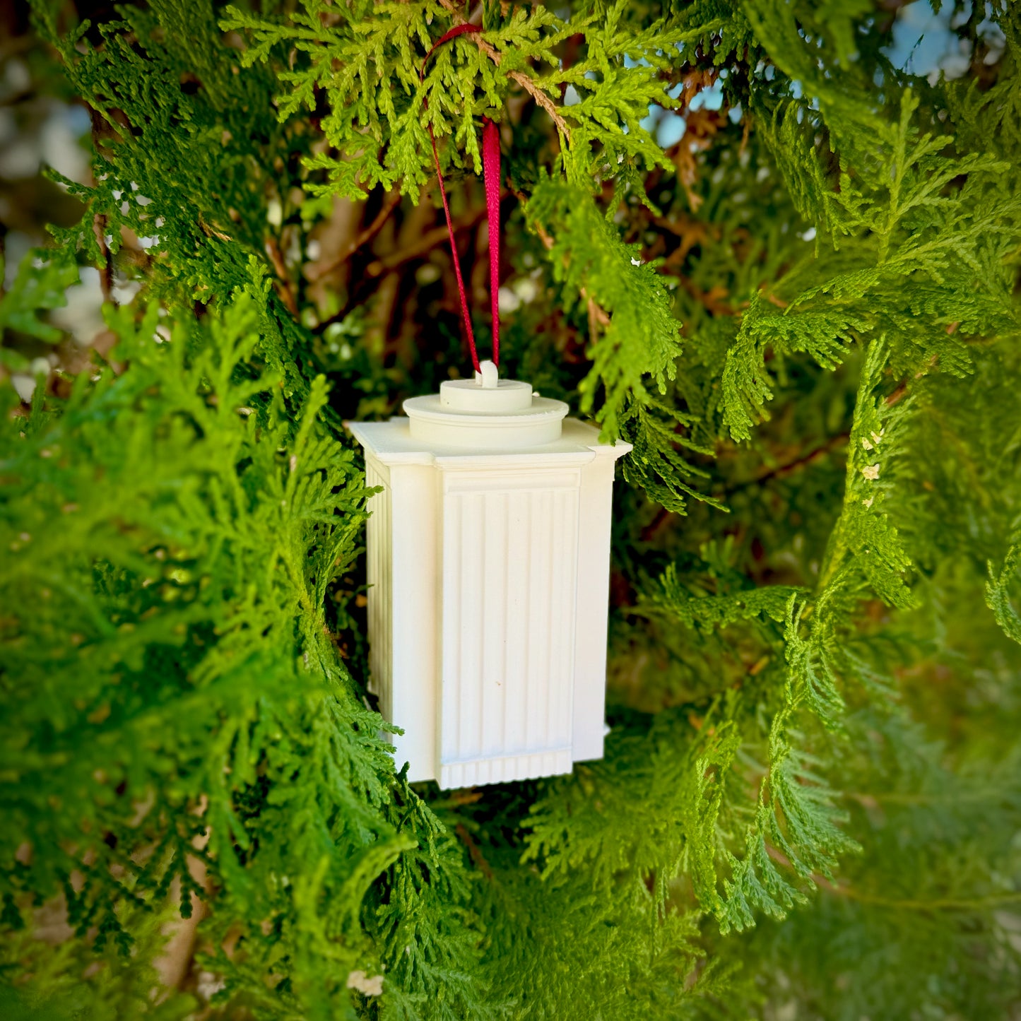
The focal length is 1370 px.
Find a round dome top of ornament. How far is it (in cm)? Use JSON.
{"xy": [485, 415], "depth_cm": 28.6}
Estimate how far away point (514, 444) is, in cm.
28.6
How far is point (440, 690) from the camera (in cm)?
29.3
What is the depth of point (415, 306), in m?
0.387
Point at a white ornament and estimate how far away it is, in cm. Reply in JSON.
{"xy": [489, 580], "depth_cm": 28.8}
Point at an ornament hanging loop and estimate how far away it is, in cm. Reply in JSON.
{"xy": [492, 211], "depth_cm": 29.4}
